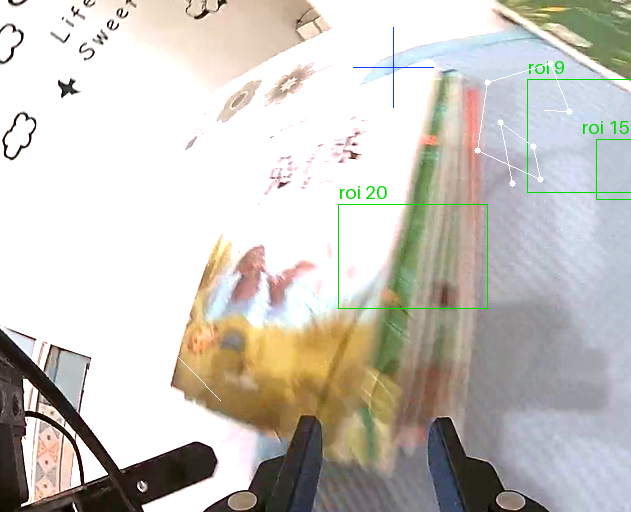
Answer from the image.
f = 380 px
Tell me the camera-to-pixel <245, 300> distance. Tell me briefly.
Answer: Seen from the camera, pixel <245, 300> lies at a depth of 209 mm.
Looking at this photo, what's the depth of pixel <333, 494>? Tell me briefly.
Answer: The estimated depth of pixel <333, 494> from the camera is 164 mm.
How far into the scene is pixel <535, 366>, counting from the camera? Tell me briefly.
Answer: Relative to the camera, pixel <535, 366> sits at a depth of 136 mm.
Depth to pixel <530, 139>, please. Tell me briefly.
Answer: In camera coordinates, pixel <530, 139> has a depth of 189 mm.
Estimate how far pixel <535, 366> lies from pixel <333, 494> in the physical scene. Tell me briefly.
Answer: The actual distance between pixel <333, 494> and pixel <535, 366> is close to 116 mm.
